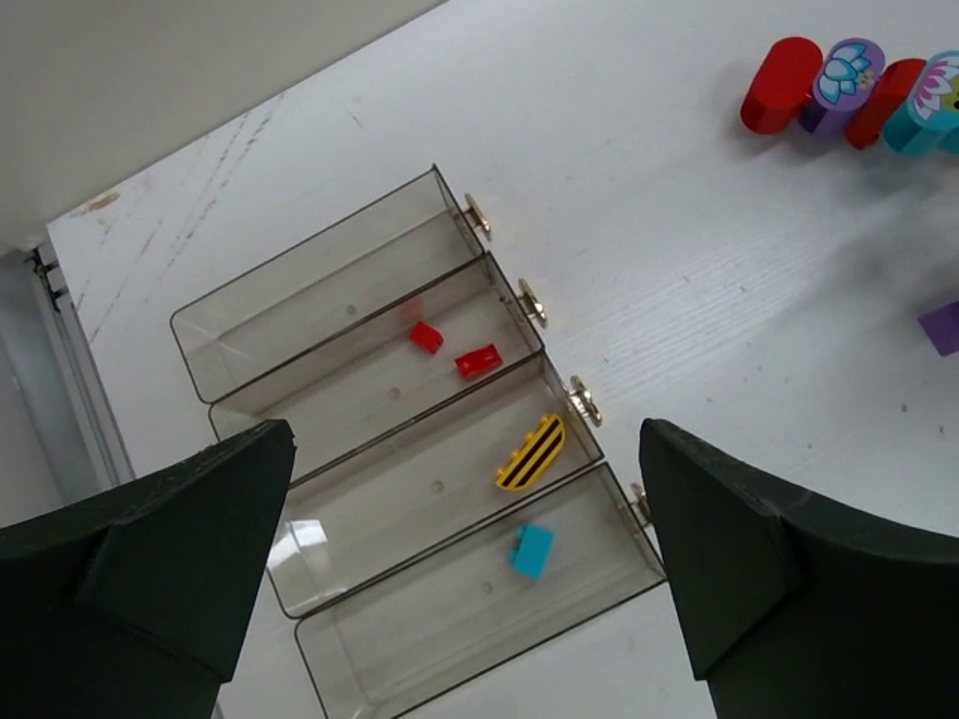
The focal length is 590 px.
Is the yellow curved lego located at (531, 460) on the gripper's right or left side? Right
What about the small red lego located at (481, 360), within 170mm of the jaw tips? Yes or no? No
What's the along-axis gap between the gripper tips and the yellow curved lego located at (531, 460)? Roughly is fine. 5in
